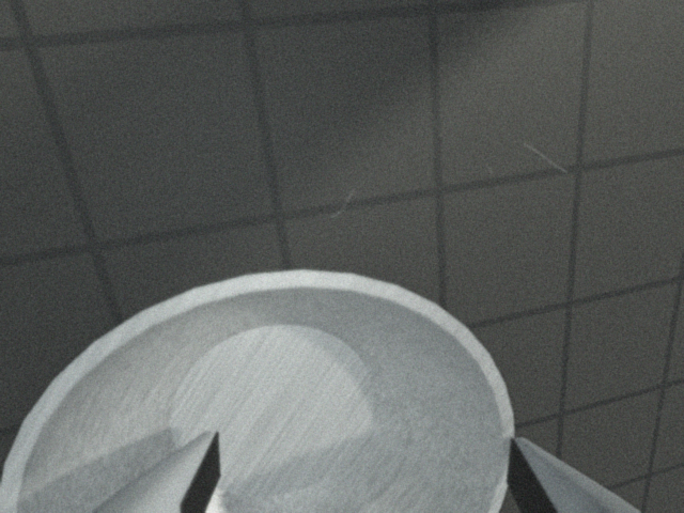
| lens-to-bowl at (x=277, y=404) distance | 121 millimetres. |
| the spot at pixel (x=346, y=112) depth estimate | 105 millimetres. |
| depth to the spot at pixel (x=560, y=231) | 130 millimetres. |
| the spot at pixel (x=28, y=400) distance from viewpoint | 109 millimetres. |
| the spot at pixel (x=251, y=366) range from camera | 116 millimetres. |
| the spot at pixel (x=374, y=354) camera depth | 120 millimetres. |
